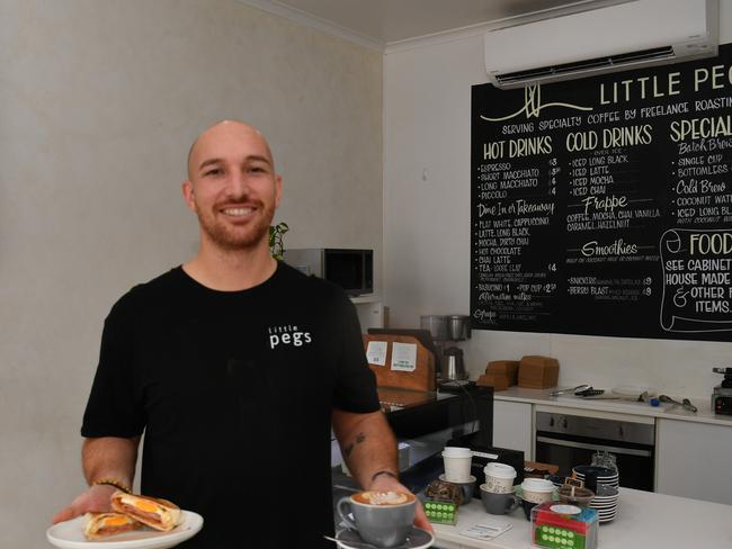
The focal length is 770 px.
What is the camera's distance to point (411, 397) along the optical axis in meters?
2.72

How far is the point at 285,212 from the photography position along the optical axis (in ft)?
14.2

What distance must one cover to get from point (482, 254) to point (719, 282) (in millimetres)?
1353

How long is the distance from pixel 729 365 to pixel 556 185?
1335 millimetres

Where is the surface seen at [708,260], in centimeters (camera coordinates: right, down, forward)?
(175, -7, 394)

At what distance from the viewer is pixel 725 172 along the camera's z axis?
3.90 metres

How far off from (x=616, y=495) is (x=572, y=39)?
260cm

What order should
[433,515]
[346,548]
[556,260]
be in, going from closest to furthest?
[346,548] < [433,515] < [556,260]

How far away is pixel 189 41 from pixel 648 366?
291cm

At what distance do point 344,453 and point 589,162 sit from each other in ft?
10.5

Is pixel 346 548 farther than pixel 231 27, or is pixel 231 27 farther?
pixel 231 27

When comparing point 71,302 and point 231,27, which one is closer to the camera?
point 71,302

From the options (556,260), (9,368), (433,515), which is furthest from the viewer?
(556,260)

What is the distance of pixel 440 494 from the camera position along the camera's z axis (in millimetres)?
2365

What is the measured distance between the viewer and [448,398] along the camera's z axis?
9.23 ft

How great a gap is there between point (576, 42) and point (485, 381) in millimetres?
1873

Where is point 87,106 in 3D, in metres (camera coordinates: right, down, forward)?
(-1.21, -0.73, 3.34)

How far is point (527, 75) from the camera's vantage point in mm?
4340

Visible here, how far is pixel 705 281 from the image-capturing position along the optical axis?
3.95 metres

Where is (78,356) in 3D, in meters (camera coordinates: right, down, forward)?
(-1.23, 0.35, 3.30)

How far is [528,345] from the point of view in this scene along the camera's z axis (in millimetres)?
4527

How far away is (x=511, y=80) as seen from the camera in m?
4.41

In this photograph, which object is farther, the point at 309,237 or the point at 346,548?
the point at 309,237
